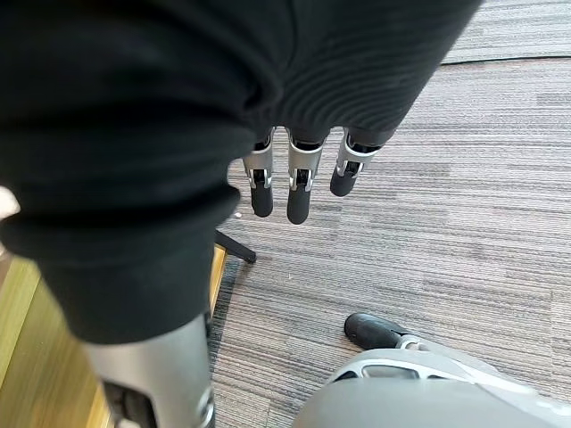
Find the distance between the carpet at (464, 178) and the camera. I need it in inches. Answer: 21.6 inches.
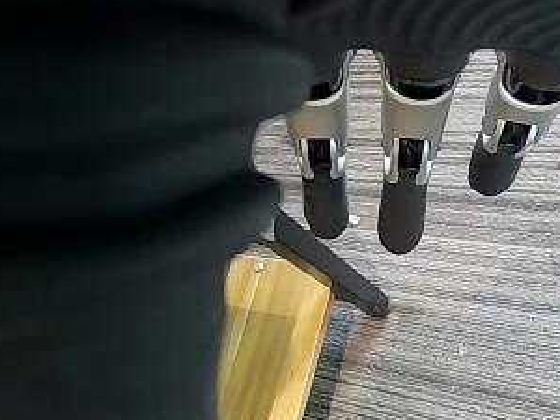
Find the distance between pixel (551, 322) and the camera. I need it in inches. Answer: 20.7 inches.
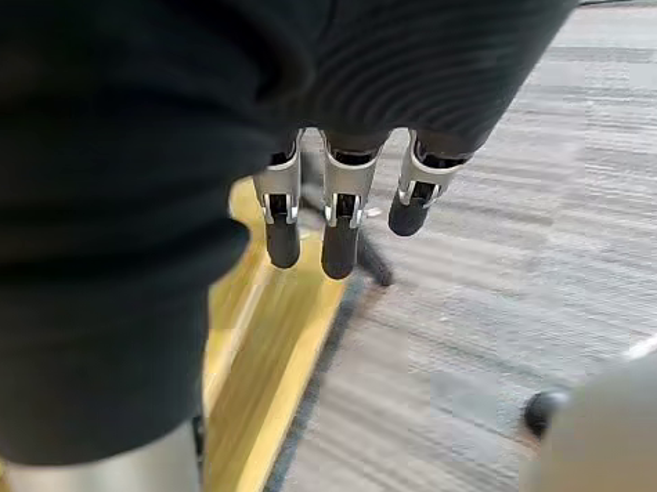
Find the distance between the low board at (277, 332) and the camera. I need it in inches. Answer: 22.5 inches.
